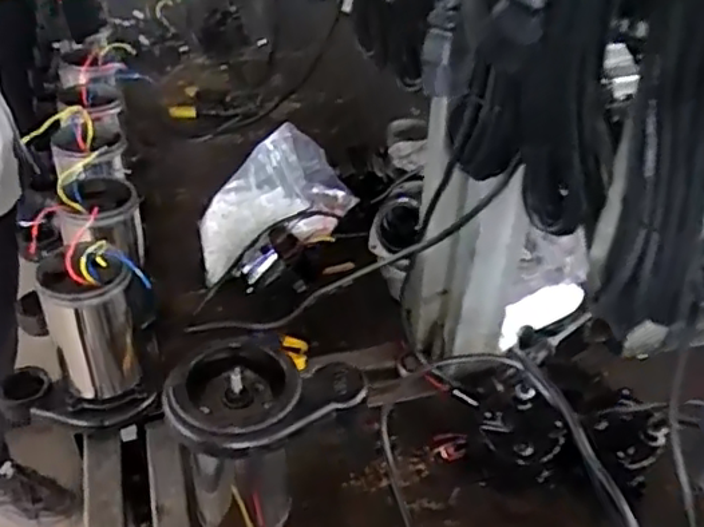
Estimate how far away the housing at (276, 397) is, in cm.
66.3
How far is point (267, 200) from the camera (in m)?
0.982
